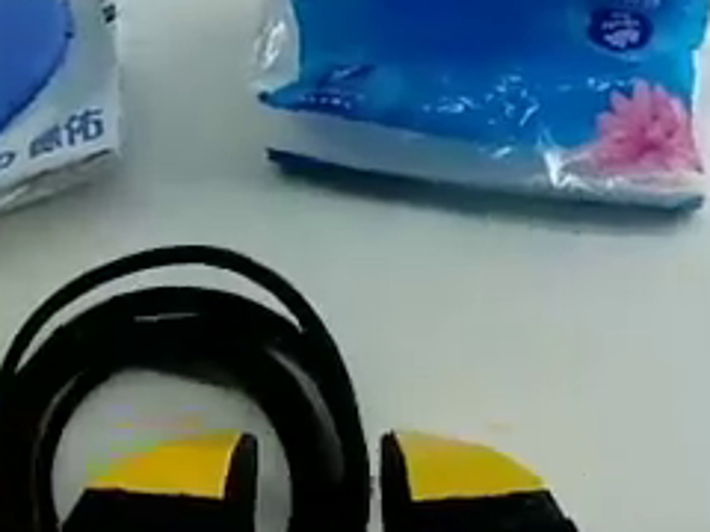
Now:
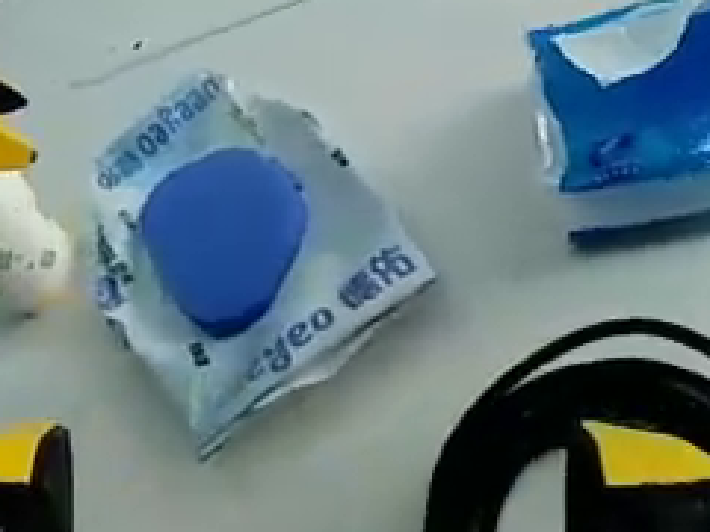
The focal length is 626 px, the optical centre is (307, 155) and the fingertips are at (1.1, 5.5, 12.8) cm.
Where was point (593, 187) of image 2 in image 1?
[298, 107]
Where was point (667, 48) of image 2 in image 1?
out of view
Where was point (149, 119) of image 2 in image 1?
out of view
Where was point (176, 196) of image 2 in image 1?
out of view
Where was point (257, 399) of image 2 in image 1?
out of view
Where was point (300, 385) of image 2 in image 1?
out of view
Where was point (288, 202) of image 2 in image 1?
[50, 45]
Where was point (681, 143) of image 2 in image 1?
[424, 94]
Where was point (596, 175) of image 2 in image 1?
[303, 95]
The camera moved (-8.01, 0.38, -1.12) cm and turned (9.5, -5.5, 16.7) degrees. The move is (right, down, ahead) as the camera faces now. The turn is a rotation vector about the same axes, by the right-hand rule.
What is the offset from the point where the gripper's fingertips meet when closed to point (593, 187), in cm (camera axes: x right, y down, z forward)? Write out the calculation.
Match in image 1: (298, 107)
Lens distortion: too large to triangulate
Estimated depth ≈ 19.7 cm
Right of the camera ≈ 9.7 cm
Down from the camera ≈ 1.1 cm
Offset = (right, down, depth) - fingertips = (9.7, 1.1, 19.7) - (1.1, 5.5, 12.8) = (8.6, -4.4, 6.9) cm
Would closing now pinch that exact spot? no
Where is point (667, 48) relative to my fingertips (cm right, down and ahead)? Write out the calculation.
Match in image 1: out of view, so can't triangulate
Estimated depth ≈ 16.5 cm
Right of the camera ≈ 10.9 cm
Down from the camera ≈ -3.2 cm
Offset = (right, down, depth) - fingertips = (10.9, -3.2, 16.5) - (1.1, 5.5, 12.8) = (9.8, -8.7, 3.7) cm
Would closing now pinch that exact spot? no
